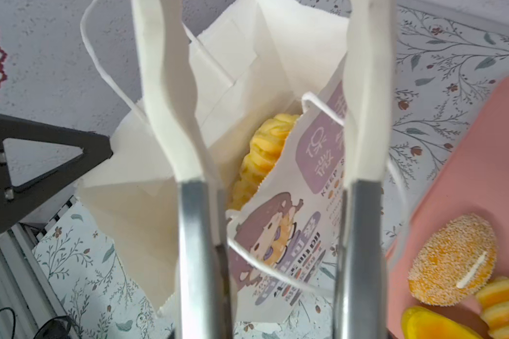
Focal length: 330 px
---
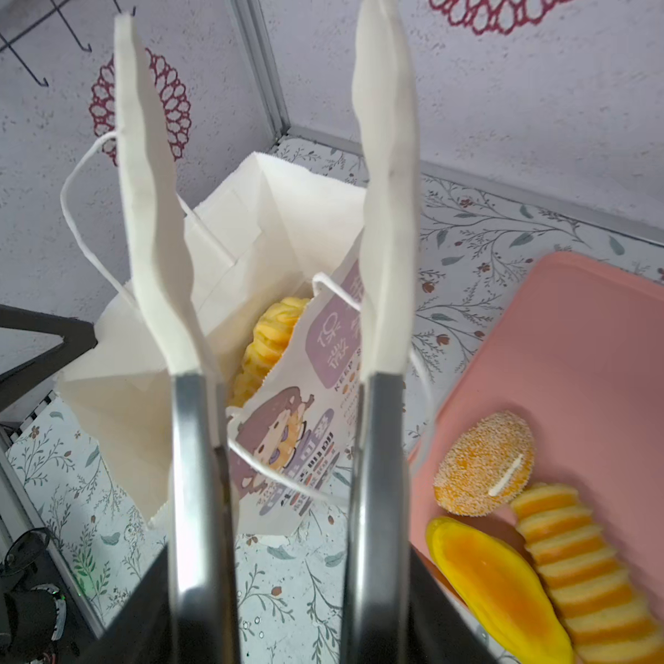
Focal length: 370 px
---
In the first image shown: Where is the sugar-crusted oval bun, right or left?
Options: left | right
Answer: right
